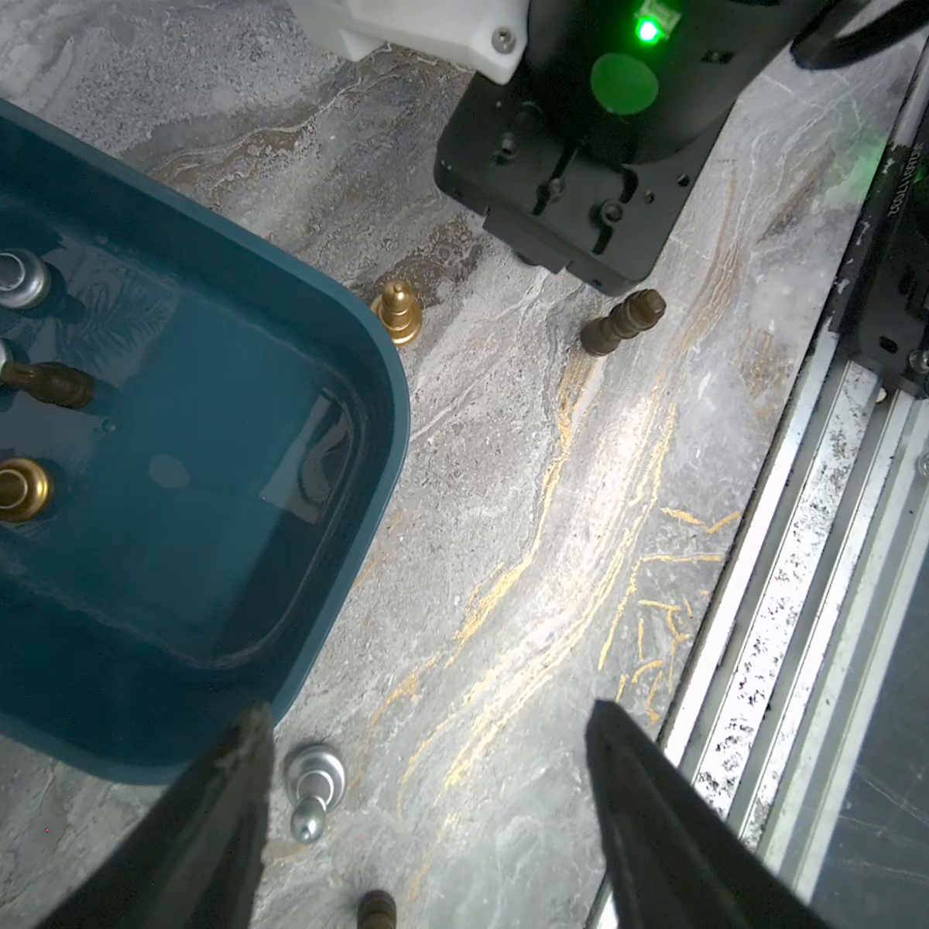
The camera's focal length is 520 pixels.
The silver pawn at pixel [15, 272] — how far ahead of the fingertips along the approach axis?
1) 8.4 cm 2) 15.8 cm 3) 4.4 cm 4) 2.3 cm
2
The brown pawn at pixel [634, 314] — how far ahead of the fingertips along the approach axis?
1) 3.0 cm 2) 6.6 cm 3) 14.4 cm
3
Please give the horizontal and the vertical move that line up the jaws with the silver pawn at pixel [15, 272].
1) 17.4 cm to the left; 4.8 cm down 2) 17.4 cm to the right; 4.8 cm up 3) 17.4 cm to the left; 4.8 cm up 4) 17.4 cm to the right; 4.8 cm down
3
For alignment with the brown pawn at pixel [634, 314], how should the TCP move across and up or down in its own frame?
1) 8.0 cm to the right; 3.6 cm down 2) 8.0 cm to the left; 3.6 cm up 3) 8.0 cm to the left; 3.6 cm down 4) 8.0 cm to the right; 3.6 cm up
4
